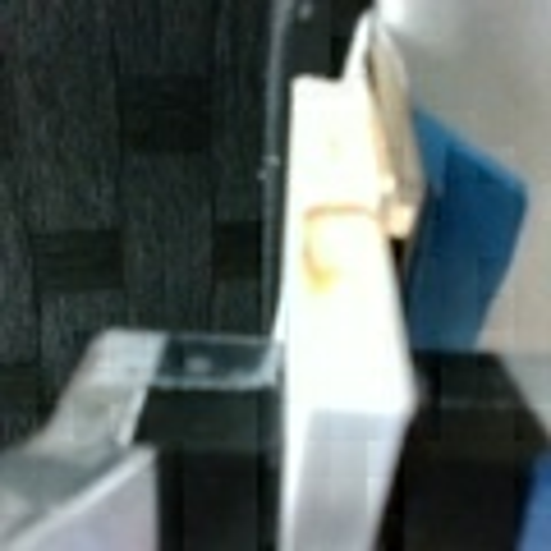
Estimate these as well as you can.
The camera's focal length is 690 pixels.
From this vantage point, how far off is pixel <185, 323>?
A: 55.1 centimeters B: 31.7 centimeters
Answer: B
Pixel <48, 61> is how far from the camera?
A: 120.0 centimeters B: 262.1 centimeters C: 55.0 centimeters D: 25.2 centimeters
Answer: D
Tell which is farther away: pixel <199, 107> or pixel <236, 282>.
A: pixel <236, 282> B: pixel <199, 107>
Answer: A
